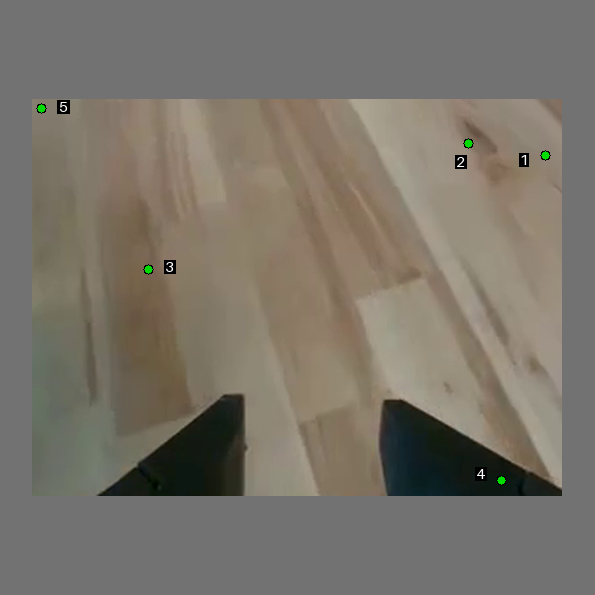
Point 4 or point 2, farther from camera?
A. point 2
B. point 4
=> A
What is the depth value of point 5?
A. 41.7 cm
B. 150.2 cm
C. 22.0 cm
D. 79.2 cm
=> A
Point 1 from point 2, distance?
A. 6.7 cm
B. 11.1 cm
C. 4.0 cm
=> C
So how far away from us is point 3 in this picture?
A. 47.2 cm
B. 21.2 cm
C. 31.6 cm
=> C
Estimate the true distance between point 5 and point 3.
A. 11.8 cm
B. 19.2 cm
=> B
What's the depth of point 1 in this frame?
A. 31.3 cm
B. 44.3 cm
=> A
